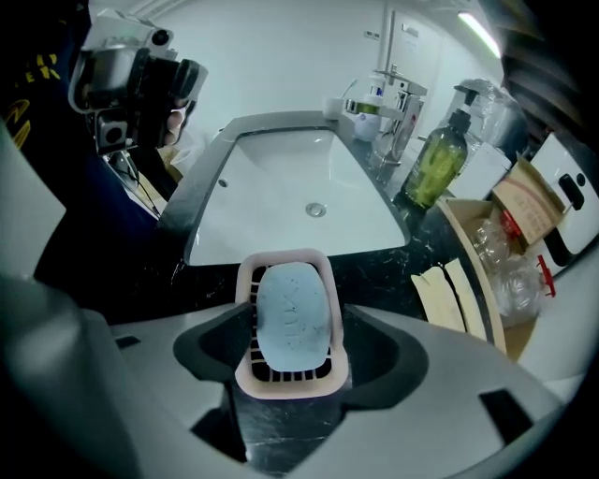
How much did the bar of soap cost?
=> Can't tell from the photo.
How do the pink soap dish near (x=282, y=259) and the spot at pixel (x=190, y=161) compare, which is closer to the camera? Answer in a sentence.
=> Of the two, the pink soap dish near (x=282, y=259) and the spot at pixel (x=190, y=161), the one nearest the camera is the pink soap dish near (x=282, y=259).
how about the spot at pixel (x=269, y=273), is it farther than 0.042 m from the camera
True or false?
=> true
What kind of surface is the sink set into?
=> A dark, marble-like countertop.
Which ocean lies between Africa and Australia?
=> The Indian Ocean lies between Africa and Australia.
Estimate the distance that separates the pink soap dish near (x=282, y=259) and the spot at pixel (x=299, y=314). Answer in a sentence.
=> As the crow flies, the pink soap dish near (x=282, y=259) to the spot at pixel (x=299, y=314) is 0.052 m.
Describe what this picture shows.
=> A wide-angle view from a gripper shows a light blue bar of soap in a pink dish on a dark counter, with a white sink behind it, bottles and a cardboard box to the right, and a person partly visible on the left.
